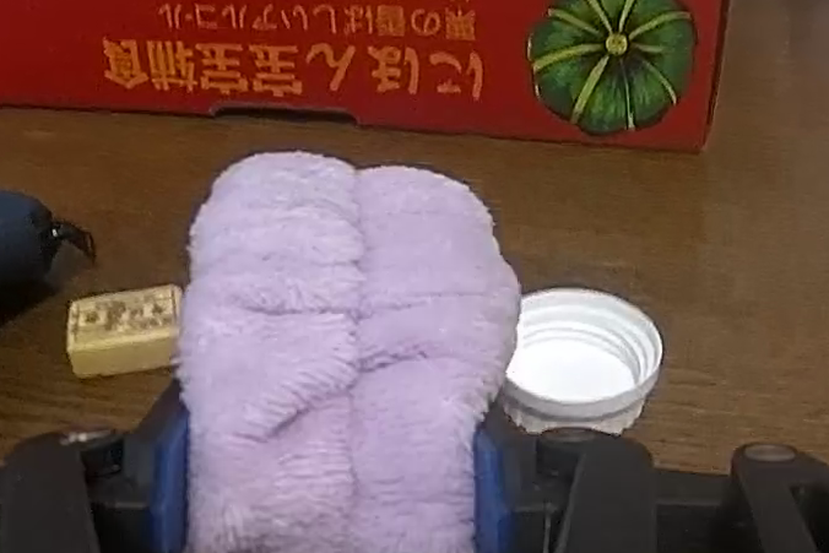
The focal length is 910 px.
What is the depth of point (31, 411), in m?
0.217
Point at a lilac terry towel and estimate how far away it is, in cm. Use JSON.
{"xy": [350, 309], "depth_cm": 12.9}
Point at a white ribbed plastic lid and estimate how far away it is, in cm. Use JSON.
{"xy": [588, 347], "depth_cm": 20.1}
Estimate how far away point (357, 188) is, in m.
0.153
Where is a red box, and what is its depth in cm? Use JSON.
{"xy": [602, 49], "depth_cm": 30.1}
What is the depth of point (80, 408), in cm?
21.8
